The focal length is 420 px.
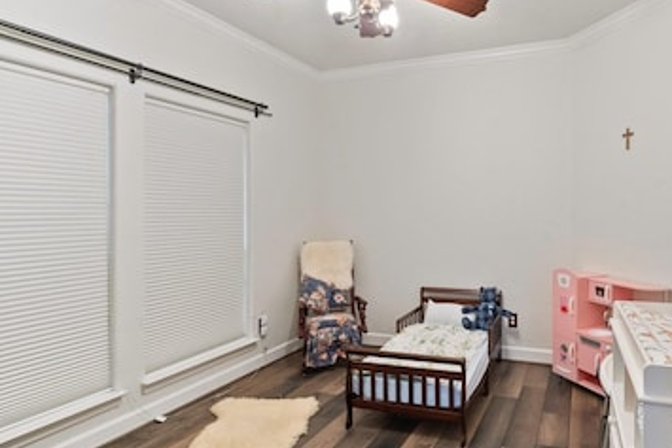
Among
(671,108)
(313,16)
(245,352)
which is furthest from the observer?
(245,352)

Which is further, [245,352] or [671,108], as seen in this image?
[245,352]

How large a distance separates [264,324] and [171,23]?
2333mm

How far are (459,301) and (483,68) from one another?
2.07m

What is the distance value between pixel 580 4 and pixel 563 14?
154 millimetres

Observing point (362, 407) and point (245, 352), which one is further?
point (245, 352)

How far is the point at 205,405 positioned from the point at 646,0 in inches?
159

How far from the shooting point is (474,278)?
12.0 ft

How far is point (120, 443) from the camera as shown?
9.21 ft

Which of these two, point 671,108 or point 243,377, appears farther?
point 243,377

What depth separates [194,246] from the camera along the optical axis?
131 inches

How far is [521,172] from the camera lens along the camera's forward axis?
133 inches

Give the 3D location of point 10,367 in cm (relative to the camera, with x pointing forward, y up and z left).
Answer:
(251, -68, 147)

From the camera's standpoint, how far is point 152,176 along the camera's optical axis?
10.0 feet

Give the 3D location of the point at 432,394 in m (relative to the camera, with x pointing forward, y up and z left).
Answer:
(2.44, -1.00, -0.60)

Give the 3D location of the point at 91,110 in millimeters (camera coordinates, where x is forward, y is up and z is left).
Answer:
(2758, 638, 1268)

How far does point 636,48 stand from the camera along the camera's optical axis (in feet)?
8.23

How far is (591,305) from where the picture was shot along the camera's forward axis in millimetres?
2781

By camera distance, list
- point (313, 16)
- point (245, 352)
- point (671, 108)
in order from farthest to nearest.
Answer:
point (245, 352) → point (313, 16) → point (671, 108)

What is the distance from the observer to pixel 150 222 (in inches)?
120

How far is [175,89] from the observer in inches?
123

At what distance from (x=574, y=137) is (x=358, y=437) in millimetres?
2731

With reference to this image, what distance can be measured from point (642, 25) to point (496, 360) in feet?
9.33
